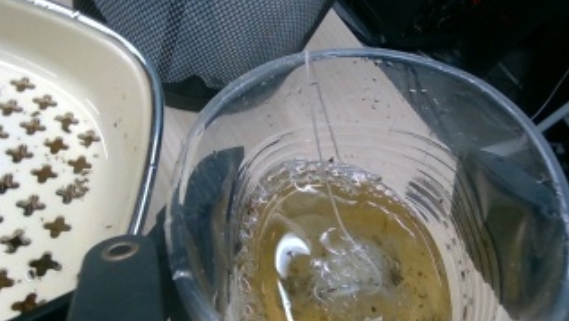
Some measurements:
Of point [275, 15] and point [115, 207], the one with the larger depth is point [275, 15].
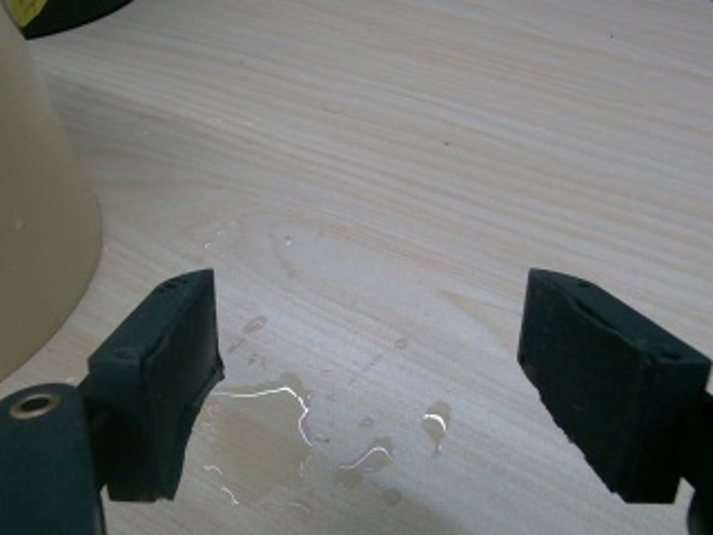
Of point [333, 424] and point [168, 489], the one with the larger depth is point [333, 424].
